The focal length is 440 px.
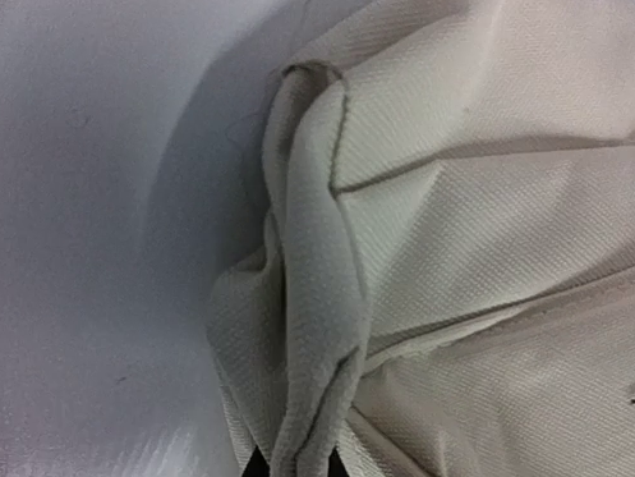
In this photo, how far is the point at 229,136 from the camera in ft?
0.262

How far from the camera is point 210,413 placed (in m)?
0.100

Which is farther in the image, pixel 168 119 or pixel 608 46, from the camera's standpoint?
pixel 608 46

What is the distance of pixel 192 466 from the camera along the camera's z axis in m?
0.101

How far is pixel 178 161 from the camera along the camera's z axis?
0.244 ft

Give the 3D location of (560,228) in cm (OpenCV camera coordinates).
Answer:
(8.1, -0.3, 13.0)

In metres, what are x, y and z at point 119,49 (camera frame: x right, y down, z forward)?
(-0.032, -0.031, 0.061)

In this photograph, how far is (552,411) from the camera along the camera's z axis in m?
0.132

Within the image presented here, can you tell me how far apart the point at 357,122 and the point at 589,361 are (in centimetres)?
12.4

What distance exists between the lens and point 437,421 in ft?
0.398

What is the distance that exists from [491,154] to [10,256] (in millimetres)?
130

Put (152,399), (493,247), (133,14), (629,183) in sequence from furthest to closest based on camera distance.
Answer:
1. (629,183)
2. (493,247)
3. (152,399)
4. (133,14)

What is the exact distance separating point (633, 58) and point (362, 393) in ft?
0.633

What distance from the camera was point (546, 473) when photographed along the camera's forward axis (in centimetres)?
13.3

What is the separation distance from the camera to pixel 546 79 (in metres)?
0.135

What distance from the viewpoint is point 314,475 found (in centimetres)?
7.4

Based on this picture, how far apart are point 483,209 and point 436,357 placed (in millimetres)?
46

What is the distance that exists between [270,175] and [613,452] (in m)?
0.172

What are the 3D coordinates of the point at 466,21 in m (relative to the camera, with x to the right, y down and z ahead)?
(0.042, -0.060, 0.106)

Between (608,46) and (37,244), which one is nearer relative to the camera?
(37,244)

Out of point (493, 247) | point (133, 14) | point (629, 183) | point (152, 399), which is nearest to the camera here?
point (133, 14)

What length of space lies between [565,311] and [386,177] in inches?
3.37

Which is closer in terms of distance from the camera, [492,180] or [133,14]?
[133,14]
